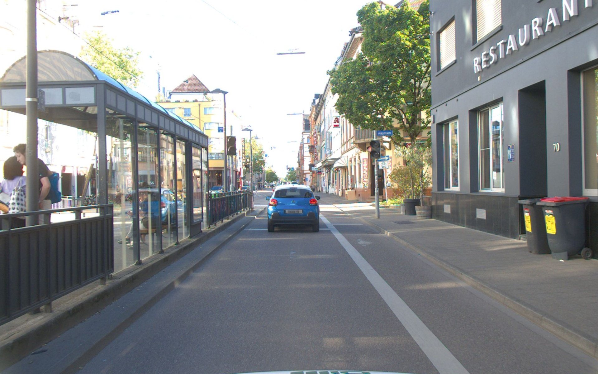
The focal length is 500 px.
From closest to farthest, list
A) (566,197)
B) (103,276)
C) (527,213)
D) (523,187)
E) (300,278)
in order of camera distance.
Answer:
(103,276)
(300,278)
(566,197)
(527,213)
(523,187)

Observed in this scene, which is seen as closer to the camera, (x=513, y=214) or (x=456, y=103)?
(x=513, y=214)

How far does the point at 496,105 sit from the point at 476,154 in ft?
5.54

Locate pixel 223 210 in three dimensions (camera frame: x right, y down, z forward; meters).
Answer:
(-2.64, 0.83, 16.53)

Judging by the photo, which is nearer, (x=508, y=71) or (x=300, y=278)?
(x=300, y=278)

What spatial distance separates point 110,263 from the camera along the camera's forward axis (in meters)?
6.36

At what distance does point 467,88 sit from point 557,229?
6920 millimetres

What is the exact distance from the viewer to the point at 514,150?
12162mm

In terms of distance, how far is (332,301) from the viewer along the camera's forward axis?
260 inches

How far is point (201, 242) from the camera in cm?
1179

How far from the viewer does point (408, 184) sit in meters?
23.4

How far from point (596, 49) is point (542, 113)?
3059 millimetres

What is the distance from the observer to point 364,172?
37428 mm

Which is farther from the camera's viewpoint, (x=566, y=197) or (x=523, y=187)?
(x=523, y=187)

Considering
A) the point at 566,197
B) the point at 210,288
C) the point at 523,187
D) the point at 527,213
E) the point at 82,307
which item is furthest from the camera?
the point at 523,187

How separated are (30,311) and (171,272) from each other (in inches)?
155

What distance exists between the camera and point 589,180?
9.74 metres

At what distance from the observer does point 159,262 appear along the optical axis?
8.20 m

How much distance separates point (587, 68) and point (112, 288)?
9.04m

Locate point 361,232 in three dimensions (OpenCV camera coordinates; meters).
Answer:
(1.78, 1.44, 15.51)

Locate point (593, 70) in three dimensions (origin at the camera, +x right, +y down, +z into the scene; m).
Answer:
(5.65, -2.11, 9.82)

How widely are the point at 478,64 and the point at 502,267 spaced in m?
7.40

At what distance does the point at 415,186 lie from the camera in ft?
78.7
